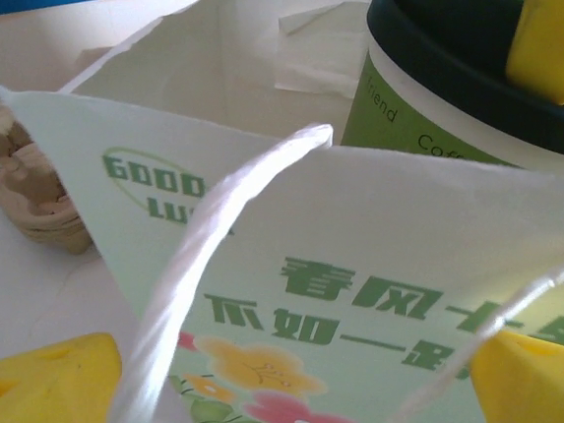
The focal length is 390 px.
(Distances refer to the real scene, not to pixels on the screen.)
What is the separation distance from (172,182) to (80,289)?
31.3 centimetres

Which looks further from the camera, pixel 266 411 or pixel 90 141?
pixel 266 411

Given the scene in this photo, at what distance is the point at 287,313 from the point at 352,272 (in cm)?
3.1

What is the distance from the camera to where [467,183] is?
69 millimetres

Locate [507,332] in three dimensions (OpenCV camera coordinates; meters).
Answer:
(0.051, 0.027, 0.086)

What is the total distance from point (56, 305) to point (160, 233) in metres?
0.293

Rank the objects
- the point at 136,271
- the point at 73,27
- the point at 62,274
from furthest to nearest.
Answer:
the point at 73,27, the point at 62,274, the point at 136,271

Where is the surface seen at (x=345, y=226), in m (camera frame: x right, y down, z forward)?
(0.014, 0.003, 0.083)

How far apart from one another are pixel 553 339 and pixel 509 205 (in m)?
0.048

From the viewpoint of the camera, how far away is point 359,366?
127 mm

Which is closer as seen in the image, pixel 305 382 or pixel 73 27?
pixel 305 382

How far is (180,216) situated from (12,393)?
0.157 feet

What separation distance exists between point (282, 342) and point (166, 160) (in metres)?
0.077

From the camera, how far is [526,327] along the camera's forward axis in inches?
3.60

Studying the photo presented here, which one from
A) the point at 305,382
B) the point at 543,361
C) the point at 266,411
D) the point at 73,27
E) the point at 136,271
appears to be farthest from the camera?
the point at 73,27

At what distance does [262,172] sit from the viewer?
7.6 centimetres

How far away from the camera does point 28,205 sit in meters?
0.333

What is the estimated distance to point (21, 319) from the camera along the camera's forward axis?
328mm

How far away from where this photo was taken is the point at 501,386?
8.2 cm

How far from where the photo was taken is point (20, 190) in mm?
358

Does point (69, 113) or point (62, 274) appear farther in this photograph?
point (62, 274)

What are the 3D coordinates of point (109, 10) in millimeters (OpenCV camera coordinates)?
(-243, -285, 543)

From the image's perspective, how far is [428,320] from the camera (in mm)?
99
